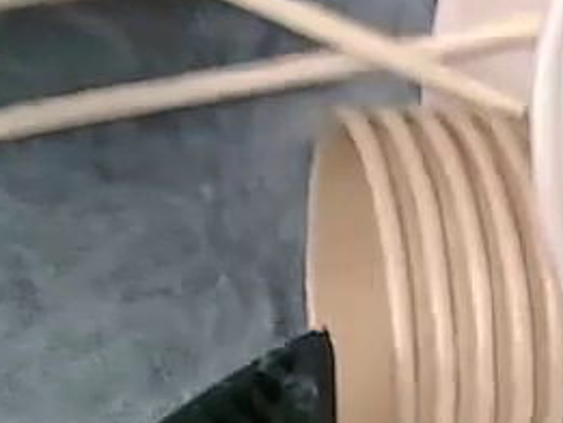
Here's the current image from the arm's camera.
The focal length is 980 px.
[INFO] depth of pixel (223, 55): 20.5 centimetres
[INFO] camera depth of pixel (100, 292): 20.7 centimetres
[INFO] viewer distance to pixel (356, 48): 20.4 centimetres
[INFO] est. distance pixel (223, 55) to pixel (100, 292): 5.5 centimetres
